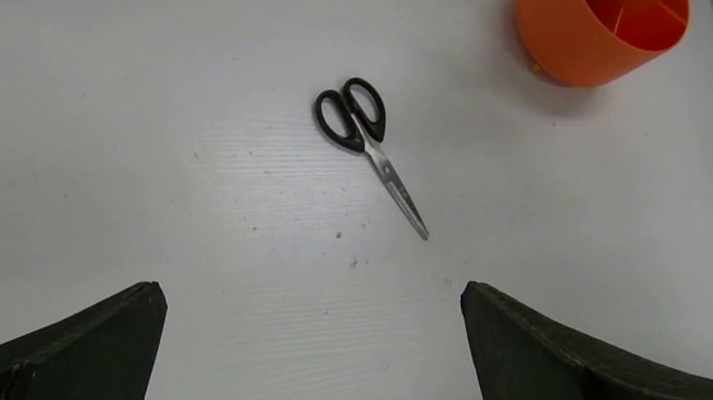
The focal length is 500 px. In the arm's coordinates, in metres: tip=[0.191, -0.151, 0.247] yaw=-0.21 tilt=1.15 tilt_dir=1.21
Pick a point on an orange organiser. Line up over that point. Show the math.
Orange organiser: at (589, 40)
Spot straight below the gripper: (223, 334)
Gap right in the image: about 0.316 m
Gap up in the image: about 0.268 m
Image right, in the arm's axes = (cos(yaw), sin(yaw)) = (cos(-0.21), sin(-0.21)) = (0.978, -0.208)
Image up, in the arm's axes = (-sin(yaw), cos(yaw)) = (0.208, 0.978)
Move = gap right * image right + gap up * image up = 0.316 * (0.978, -0.208) + 0.268 * (0.208, 0.978) = (0.365, 0.196) m
Target = tip + move = (0.191, -0.151) + (0.365, 0.196) = (0.556, 0.045) m
Length of the move = sqrt(0.365^2 + 0.196^2) = 0.414 m
Lined up before the move (within 0.02 m)? 0.414 >= 0.02, so no
